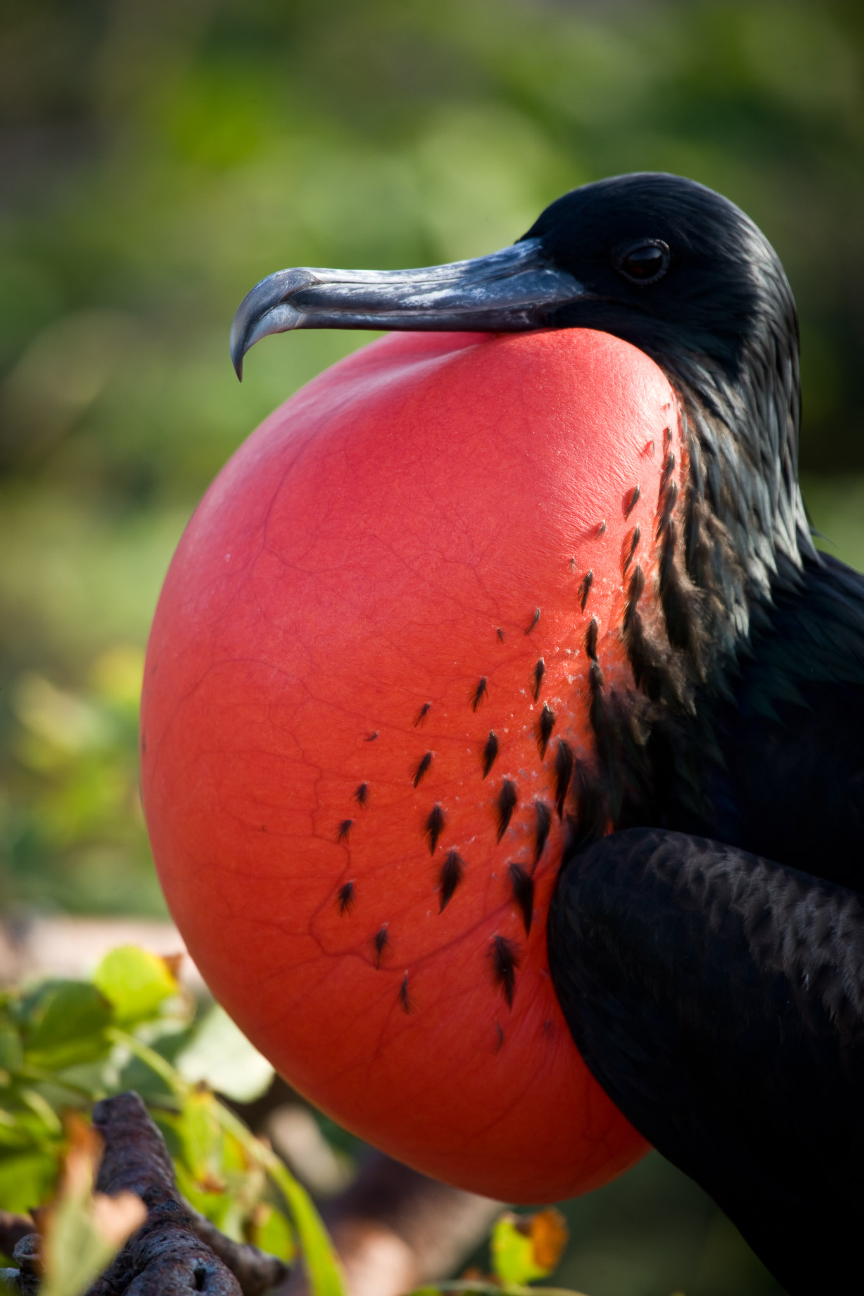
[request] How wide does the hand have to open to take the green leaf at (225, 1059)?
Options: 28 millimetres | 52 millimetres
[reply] 28 millimetres
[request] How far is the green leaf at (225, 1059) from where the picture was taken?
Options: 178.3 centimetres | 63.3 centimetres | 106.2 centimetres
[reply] 63.3 centimetres
